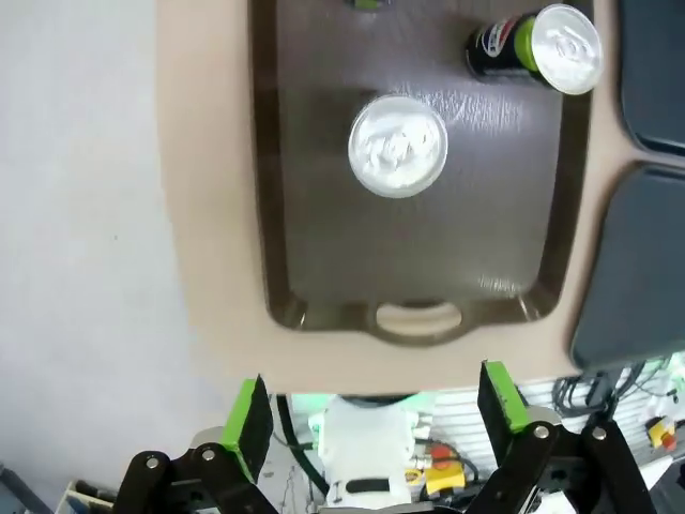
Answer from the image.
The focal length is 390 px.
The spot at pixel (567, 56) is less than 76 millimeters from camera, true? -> No.
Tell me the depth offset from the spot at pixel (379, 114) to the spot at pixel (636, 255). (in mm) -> 179
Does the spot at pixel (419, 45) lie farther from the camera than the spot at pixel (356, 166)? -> Yes.
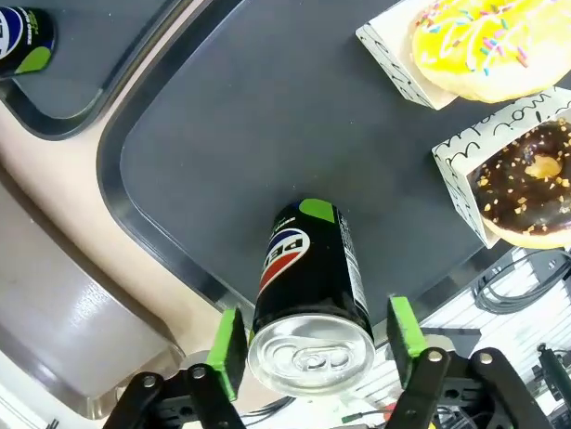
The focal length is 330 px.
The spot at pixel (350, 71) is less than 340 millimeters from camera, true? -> Yes.
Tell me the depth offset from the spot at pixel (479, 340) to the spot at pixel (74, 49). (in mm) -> -270
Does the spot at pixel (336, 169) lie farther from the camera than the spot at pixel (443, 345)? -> Yes.
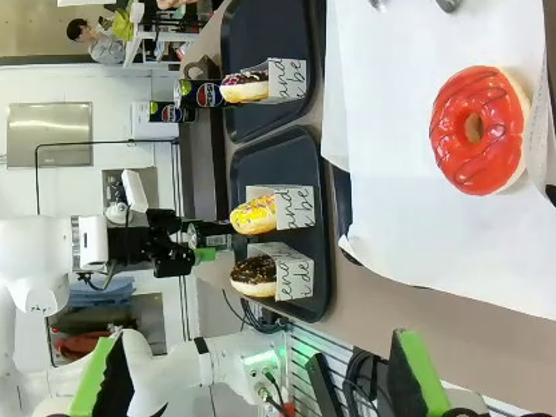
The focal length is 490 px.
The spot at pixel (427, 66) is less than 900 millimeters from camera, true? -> Yes.
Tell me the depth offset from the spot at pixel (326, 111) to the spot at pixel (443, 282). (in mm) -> -116
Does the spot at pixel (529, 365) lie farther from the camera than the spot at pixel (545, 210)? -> Yes.
